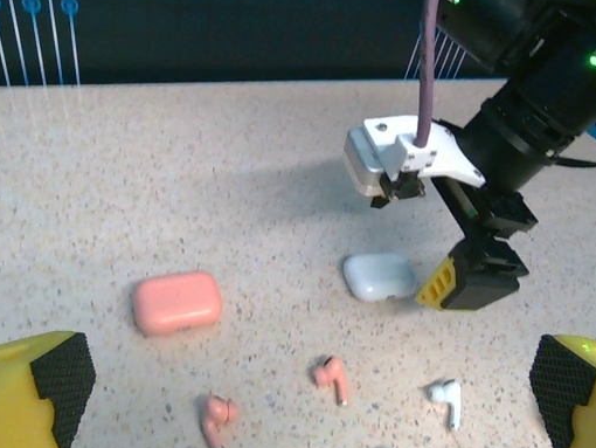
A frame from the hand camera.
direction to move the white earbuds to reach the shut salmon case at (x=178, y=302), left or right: left
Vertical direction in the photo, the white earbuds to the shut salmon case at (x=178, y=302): up.
